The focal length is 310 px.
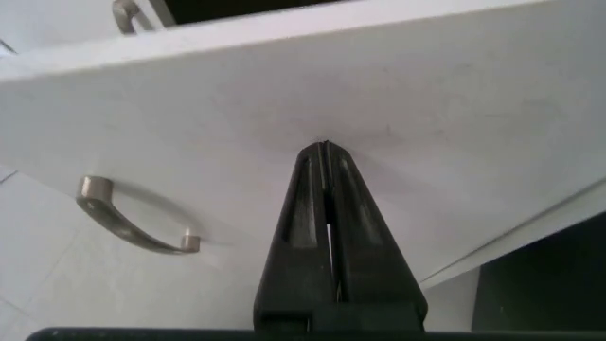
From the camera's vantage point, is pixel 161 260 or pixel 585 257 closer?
pixel 585 257

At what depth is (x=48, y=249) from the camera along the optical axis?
103.9cm

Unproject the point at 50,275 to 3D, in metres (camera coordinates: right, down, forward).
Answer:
(-0.816, 0.347, 1.003)

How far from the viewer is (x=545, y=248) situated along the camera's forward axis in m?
0.53

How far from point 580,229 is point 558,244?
55mm

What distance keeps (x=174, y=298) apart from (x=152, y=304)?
0.232ft

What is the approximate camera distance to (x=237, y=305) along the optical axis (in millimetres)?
873

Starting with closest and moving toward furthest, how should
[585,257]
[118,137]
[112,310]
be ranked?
[118,137]
[585,257]
[112,310]

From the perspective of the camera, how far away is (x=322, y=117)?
12.5cm

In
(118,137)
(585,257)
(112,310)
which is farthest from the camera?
(112,310)

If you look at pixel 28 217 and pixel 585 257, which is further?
pixel 28 217

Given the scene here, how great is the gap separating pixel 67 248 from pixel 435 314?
1153 millimetres

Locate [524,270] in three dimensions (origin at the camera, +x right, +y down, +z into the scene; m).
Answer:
(0.423, 0.193, 0.581)

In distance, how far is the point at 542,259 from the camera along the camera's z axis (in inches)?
20.88

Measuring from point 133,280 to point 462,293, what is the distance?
37.54 inches

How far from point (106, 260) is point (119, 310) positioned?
0.17m

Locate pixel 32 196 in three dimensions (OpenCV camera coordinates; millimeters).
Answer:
(-981, 101, 1125)

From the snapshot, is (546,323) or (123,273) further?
(123,273)

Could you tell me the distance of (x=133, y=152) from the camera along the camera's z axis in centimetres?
14.6

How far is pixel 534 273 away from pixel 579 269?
0.12 metres

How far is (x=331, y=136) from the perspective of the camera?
0.14 metres

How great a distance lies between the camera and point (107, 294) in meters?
0.95

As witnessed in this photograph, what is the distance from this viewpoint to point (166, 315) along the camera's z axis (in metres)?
0.89
